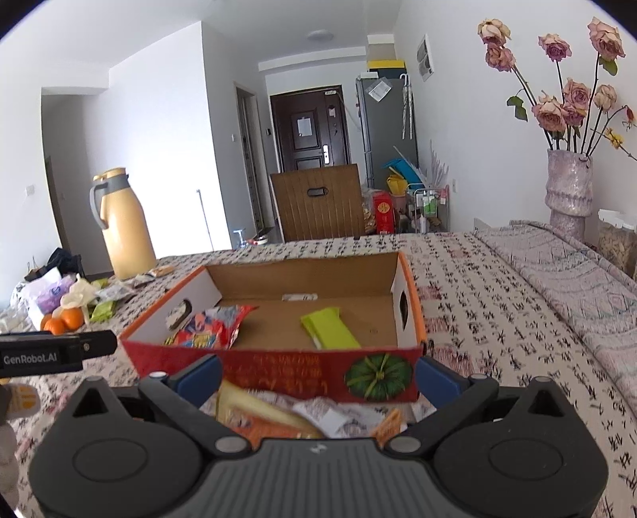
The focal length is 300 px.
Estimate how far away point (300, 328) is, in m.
0.395
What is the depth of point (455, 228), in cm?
181.6
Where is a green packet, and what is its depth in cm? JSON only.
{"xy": [329, 327], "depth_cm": 34.4}
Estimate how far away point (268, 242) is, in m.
3.385
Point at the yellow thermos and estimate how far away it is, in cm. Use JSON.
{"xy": [124, 223], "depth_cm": 65.0}
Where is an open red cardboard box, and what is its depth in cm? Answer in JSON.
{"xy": [287, 371], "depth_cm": 24.9}
